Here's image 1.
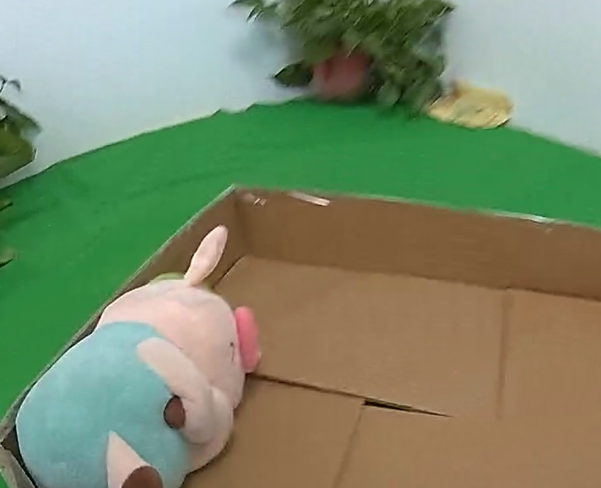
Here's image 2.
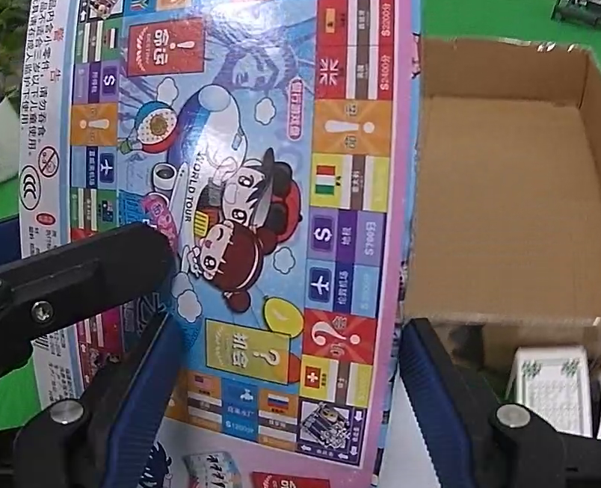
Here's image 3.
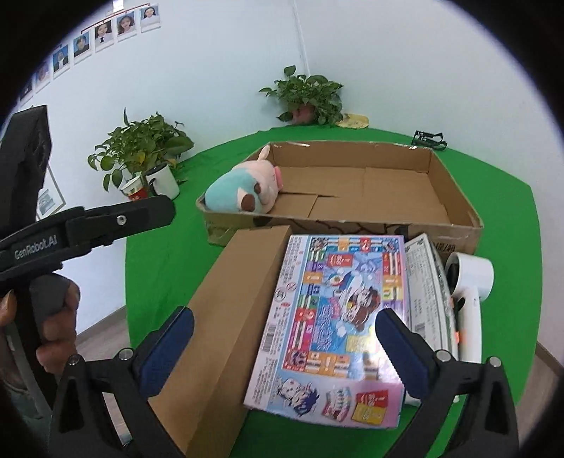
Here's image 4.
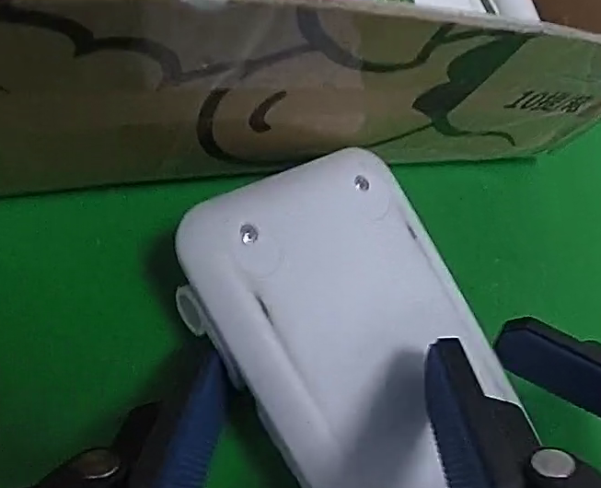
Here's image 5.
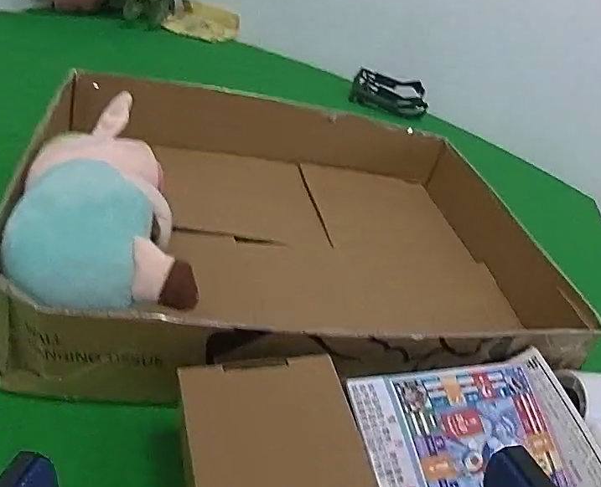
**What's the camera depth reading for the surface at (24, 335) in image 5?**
0.271 meters

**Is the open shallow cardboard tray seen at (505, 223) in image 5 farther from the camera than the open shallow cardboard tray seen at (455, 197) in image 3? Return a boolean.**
True

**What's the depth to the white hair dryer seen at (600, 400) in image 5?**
0.334 meters

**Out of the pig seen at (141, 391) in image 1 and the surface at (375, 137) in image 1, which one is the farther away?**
The surface at (375, 137) in image 1

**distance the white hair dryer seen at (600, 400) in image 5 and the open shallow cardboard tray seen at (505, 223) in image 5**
0.268 meters

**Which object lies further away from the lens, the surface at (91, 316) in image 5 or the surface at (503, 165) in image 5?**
The surface at (503, 165) in image 5

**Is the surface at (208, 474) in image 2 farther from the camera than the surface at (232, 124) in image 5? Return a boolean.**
False

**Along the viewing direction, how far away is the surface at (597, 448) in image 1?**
0.258 meters

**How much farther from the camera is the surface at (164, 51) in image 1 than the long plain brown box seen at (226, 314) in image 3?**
0.998 meters

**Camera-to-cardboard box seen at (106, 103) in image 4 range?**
0.110 meters

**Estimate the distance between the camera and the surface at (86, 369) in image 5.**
0.290 meters

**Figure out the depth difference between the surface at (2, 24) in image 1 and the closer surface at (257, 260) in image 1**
0.372 meters

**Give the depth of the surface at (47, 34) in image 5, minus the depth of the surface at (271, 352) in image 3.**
0.829 meters

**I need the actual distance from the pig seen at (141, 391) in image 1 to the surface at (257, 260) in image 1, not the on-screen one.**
0.278 meters

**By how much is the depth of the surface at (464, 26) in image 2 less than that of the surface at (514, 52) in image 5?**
0.360 meters

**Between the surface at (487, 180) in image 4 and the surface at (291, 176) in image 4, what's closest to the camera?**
The surface at (291, 176) in image 4

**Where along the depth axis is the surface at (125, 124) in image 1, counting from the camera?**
1.187 meters

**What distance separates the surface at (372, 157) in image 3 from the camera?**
0.461 meters

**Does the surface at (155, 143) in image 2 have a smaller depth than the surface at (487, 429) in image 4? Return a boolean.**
False

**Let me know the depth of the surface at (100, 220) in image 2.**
0.127 meters

